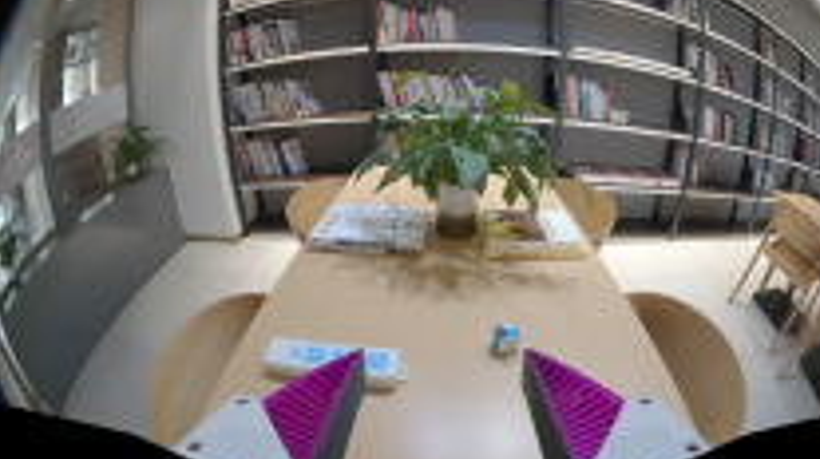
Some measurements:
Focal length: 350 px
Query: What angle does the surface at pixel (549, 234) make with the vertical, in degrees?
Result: 87
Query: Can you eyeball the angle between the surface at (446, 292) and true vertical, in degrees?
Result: 90
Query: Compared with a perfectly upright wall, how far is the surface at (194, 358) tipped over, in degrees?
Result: 24
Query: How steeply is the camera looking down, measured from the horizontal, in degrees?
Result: 28
